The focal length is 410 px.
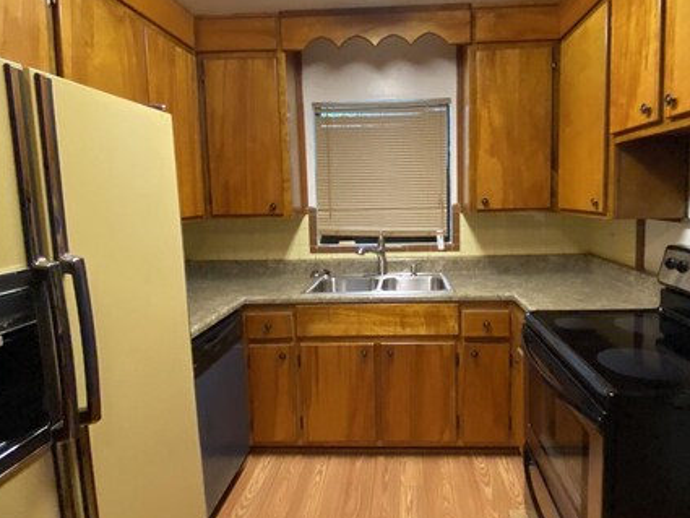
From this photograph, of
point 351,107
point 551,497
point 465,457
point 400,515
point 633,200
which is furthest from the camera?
point 351,107

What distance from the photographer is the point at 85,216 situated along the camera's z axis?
0.99 m

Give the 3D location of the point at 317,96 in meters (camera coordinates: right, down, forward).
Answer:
(-0.16, -1.04, 2.59)

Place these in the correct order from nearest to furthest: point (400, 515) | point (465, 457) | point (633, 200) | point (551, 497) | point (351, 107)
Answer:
1. point (551, 497)
2. point (633, 200)
3. point (400, 515)
4. point (465, 457)
5. point (351, 107)

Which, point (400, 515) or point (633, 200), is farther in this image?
point (400, 515)

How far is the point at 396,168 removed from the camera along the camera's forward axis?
2.59 metres

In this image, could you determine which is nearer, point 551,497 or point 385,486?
point 551,497

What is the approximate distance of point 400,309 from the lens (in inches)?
82.7

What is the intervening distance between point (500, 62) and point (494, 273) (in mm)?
1234

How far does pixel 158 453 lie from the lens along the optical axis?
127 cm

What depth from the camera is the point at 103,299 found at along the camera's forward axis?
106cm

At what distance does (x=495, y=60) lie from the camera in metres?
2.08

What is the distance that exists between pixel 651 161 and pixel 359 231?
64.7 inches

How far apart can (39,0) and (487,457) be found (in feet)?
8.65

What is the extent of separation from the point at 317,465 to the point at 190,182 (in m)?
1.61

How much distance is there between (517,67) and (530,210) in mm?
782

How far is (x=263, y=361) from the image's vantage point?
2241 mm

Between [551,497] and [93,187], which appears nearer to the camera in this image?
[93,187]

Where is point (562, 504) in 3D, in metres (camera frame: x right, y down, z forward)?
(0.66, 0.73, 1.22)

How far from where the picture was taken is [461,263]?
2544 millimetres

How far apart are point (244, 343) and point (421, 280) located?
1075mm

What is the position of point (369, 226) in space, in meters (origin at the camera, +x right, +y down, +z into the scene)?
(0.18, -0.22, 2.66)

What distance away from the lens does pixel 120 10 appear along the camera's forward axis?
1.71 metres
